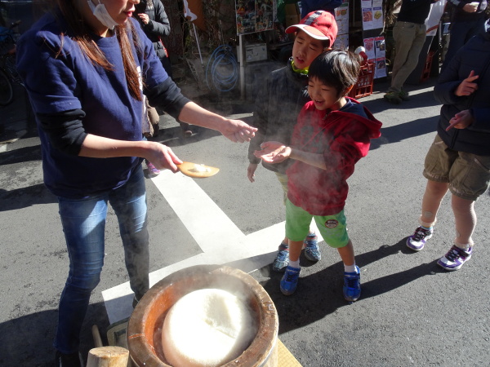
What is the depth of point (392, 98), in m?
6.281
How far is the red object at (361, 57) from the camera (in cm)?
606.4
